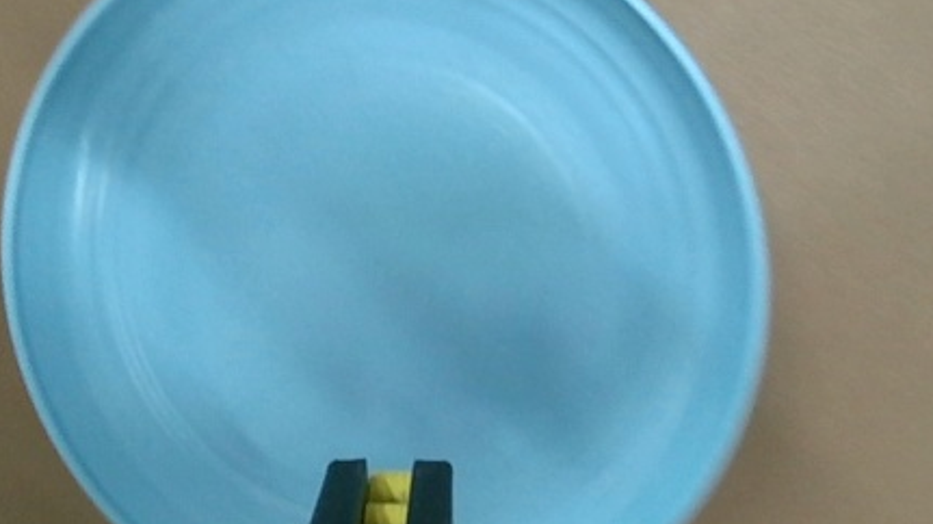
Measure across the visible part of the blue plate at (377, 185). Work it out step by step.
Physical size ~ 19.3 cm
Edge pixels: (3, 236), (763, 236)
Size in pixels = 763 - 3 = 760 px
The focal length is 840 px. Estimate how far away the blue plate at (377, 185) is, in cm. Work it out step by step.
Depth = focal length * physical size / size in pixels = 840 * 19.3 / 760 = 21.3 cm
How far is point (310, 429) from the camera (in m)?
0.241
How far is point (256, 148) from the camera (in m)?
0.230
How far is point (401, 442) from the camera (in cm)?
23.8
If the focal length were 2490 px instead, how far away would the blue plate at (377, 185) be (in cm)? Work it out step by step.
Depth = focal length * physical size / size in pixels = 2490 * 19.3 / 760 = 63.2 cm
